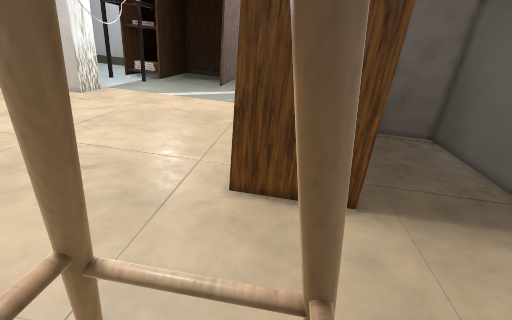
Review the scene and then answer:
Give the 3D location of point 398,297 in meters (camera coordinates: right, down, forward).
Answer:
(0.250, 0.241, 0.471)

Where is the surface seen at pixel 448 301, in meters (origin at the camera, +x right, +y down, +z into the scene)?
(0.339, 0.250, 0.473)

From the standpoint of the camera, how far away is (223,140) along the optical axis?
1.125m

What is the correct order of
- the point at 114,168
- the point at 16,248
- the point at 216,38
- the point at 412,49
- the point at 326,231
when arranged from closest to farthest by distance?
1. the point at 326,231
2. the point at 16,248
3. the point at 114,168
4. the point at 412,49
5. the point at 216,38

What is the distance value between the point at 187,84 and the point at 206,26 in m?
0.918

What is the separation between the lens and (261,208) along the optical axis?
2.251 feet

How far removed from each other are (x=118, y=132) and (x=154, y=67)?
1647 millimetres

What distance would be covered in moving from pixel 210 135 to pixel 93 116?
581mm

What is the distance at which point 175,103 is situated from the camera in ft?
5.429

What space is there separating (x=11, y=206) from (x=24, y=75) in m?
0.630

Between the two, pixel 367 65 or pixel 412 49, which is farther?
pixel 412 49

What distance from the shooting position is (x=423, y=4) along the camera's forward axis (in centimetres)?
120.9

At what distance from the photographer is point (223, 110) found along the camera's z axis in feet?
5.267

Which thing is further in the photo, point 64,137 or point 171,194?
point 171,194

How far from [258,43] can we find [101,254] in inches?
20.96

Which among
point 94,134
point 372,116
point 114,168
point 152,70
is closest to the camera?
point 372,116

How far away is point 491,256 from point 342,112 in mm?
707

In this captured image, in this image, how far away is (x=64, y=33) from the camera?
1546mm

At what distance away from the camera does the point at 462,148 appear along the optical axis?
1.172m

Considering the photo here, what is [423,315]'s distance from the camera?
0.442 metres

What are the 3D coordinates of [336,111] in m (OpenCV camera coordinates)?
(0.040, -0.024, 0.135)

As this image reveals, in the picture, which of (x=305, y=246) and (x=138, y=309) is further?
(x=138, y=309)

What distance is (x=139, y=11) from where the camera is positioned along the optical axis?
2.063 m
